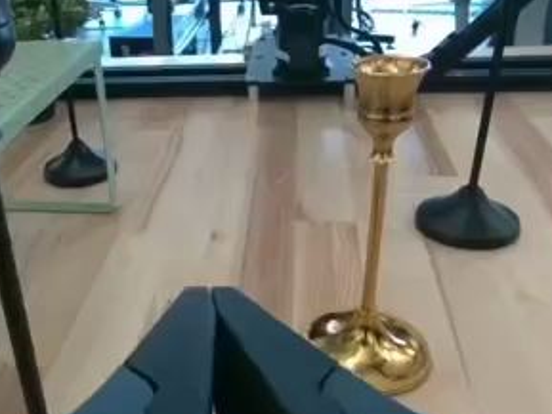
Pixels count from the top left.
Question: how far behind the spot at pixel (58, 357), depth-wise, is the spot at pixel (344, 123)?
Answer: 12.9 inches

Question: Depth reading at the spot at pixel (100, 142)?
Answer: 24.9 inches

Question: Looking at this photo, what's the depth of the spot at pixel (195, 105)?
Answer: 28.7 inches

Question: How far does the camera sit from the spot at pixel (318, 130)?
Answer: 25.8 inches

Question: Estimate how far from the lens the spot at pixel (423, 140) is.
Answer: 24.8 inches

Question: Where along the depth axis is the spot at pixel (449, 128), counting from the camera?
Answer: 25.8 inches

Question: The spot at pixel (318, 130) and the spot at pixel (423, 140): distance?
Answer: 4.0 inches

